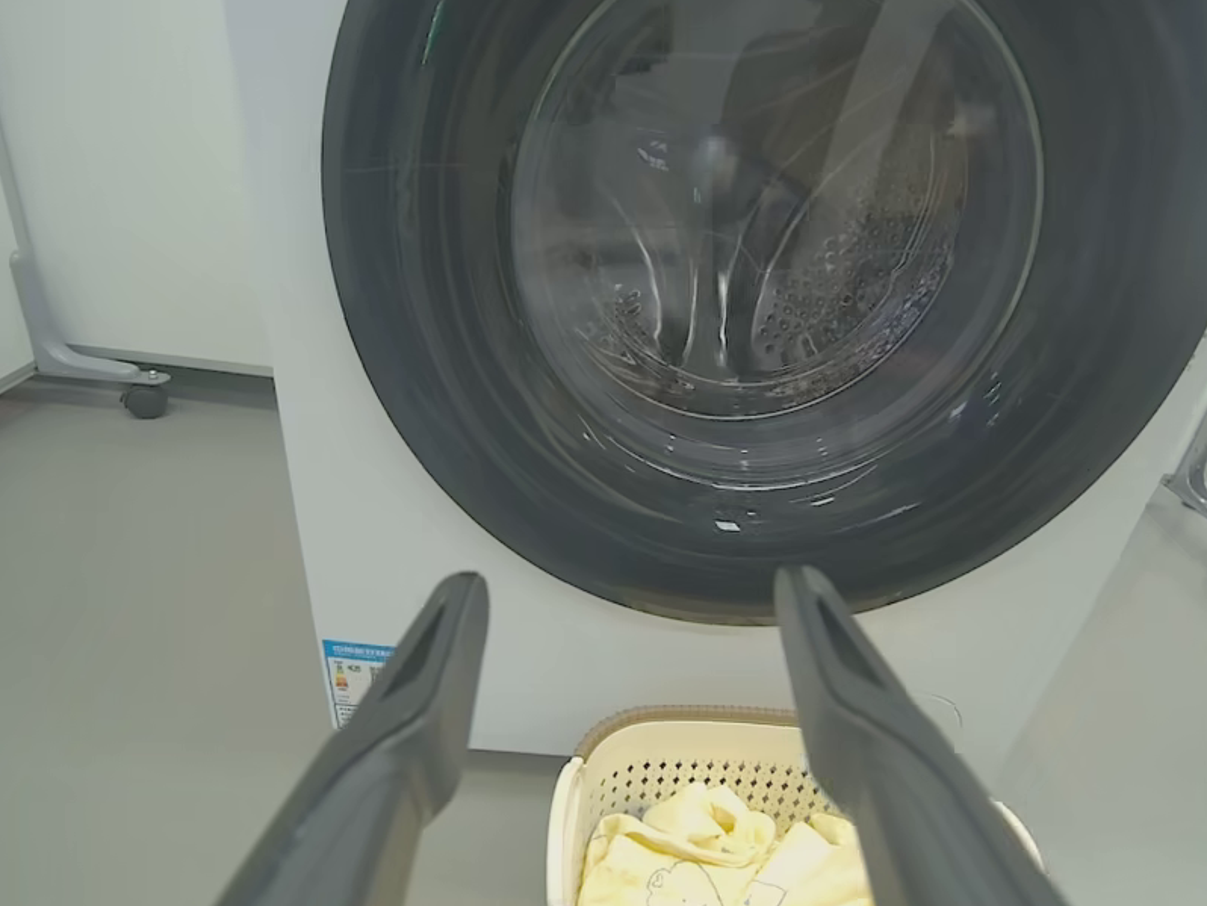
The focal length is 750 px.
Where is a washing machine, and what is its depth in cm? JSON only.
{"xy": [746, 207], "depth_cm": 44.2}
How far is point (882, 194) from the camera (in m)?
0.43
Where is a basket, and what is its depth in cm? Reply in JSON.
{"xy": [652, 749], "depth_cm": 53.1}
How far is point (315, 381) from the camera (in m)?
0.45
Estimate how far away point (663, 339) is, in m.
0.47
